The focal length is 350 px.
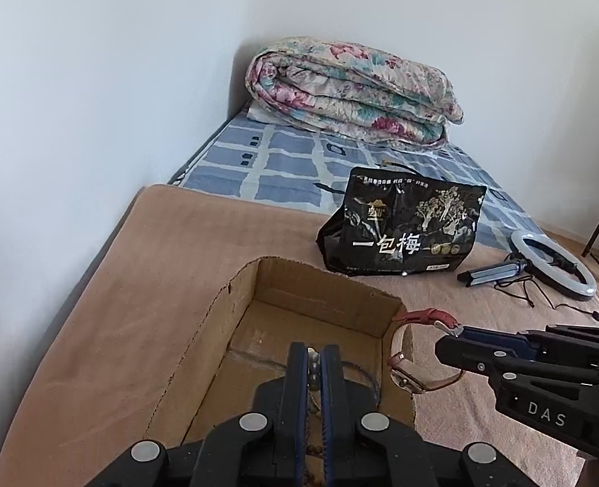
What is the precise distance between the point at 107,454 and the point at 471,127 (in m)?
1.83

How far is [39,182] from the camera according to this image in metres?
0.25

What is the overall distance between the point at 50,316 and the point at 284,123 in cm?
93.9

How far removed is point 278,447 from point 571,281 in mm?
728

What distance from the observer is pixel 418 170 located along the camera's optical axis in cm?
99.6

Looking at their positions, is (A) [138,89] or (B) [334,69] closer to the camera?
(A) [138,89]

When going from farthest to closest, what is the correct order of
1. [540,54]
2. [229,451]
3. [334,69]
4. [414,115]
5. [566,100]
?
[566,100] → [540,54] → [414,115] → [334,69] → [229,451]

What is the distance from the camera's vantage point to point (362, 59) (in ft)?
3.18

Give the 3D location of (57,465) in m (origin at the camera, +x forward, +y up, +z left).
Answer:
(0.179, -0.169, 0.193)

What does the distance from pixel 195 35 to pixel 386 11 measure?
1.09 metres

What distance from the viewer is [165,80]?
505 mm

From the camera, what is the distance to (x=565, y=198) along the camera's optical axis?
1676 mm

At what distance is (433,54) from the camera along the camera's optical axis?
134.5 cm

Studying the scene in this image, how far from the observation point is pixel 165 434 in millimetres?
199

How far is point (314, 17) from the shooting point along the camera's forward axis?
4.211 ft

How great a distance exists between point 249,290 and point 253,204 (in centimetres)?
23.2

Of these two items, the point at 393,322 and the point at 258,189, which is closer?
the point at 393,322

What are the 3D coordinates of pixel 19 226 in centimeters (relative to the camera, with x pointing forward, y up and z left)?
(23.4, 2.0, 24.9)

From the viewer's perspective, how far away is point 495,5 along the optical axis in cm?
116.8

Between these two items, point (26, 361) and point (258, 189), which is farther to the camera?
point (258, 189)

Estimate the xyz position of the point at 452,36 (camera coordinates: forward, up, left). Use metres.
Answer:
(1.287, 0.981, -0.696)

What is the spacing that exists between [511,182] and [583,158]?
56.9 cm

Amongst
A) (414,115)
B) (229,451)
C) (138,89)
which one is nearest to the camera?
(229,451)
